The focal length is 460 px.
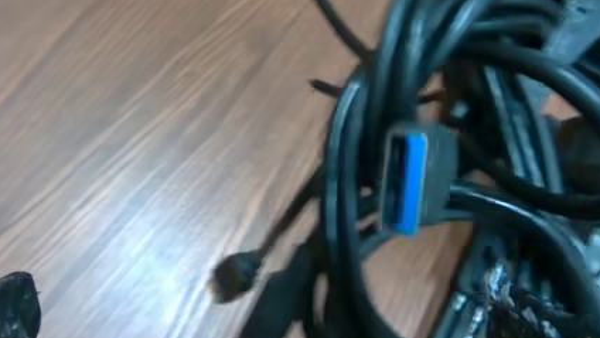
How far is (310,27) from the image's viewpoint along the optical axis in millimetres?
550

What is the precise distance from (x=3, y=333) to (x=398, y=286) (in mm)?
410

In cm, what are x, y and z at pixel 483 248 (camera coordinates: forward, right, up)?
(45.9, 17.6, -7.6)

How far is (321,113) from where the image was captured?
508mm

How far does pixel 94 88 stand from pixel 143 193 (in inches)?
5.03

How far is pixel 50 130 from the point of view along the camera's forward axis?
1.431 ft

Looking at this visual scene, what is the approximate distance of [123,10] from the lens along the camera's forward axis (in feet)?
1.654

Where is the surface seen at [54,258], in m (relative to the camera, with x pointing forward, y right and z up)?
(0.396, -0.217, -0.079)

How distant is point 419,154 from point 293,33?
1.566 ft

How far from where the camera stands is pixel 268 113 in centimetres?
49.4

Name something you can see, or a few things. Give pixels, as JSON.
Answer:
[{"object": "blue USB plug", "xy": [408, 178]}, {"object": "small black plug", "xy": [235, 276]}]

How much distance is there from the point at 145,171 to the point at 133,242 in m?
0.070

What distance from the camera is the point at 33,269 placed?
389mm

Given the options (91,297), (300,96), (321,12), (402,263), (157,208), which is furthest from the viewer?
(321,12)

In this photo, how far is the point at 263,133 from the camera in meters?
0.485

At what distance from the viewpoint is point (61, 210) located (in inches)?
16.22

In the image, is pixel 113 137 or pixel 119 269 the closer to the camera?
pixel 119 269
